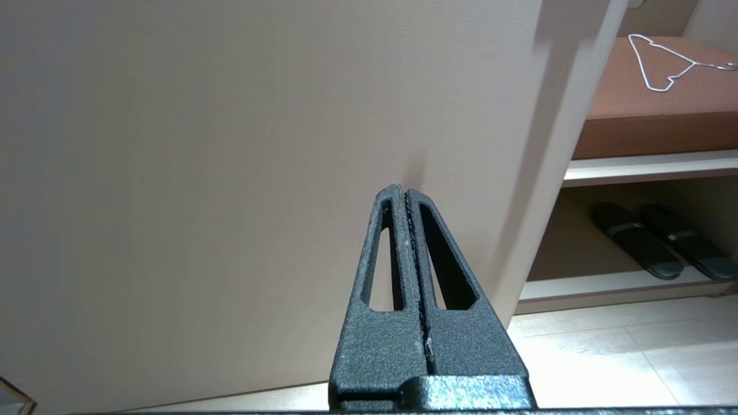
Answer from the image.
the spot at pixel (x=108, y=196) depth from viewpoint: 45.5 cm
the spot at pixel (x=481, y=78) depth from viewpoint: 42.7 cm
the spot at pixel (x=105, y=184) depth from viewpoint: 44.4 cm
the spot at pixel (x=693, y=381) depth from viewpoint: 80.3 cm
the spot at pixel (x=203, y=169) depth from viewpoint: 44.9 cm
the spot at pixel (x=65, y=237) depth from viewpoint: 48.4 cm
